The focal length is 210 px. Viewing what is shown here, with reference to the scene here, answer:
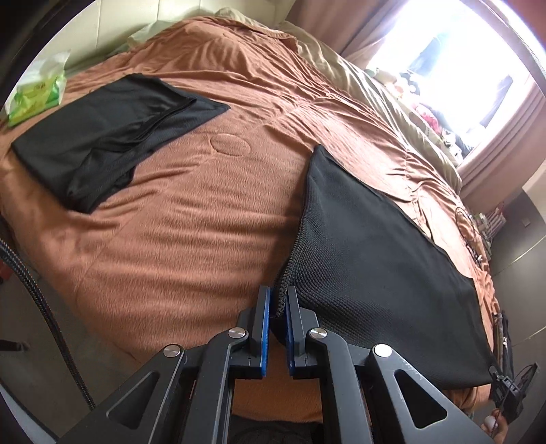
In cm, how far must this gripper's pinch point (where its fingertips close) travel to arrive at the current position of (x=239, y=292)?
3.9

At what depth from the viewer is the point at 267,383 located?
0.421 ft

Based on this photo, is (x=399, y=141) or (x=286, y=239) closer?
(x=286, y=239)

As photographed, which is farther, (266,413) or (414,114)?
(414,114)

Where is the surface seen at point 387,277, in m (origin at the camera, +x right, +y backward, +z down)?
(0.145, -0.237, 0.052)

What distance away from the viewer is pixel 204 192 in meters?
0.201

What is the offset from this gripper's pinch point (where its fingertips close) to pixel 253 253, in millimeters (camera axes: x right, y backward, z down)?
(-17, -54, -20)

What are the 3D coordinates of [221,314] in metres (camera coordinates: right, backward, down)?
(-0.038, -0.143, 0.057)

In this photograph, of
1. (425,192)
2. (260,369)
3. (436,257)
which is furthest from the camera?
(425,192)

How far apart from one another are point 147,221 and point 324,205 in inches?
7.55

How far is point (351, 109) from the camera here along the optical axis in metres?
0.628

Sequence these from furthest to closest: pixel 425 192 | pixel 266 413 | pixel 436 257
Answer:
pixel 425 192 > pixel 436 257 > pixel 266 413

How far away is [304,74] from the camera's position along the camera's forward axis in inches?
25.71

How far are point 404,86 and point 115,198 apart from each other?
6.354 feet

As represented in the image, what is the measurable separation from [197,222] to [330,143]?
0.363m

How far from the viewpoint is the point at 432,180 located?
2.189ft

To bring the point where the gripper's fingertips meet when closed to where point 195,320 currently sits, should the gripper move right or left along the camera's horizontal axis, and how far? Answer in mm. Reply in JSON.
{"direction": "left", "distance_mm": 55}

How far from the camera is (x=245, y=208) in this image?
21.1 cm

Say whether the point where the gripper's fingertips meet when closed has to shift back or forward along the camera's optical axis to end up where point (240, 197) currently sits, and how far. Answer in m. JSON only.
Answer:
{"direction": "forward", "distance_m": 0.087}

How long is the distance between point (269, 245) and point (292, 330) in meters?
0.120

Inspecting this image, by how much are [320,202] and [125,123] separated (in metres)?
0.284

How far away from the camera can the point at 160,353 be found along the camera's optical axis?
61 mm

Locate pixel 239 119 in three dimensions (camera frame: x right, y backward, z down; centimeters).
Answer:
(-5.8, -31.5, -20.1)

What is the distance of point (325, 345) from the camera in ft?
0.223

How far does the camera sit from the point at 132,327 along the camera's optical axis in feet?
0.359

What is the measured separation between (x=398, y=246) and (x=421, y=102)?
1.916m

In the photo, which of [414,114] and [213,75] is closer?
[213,75]
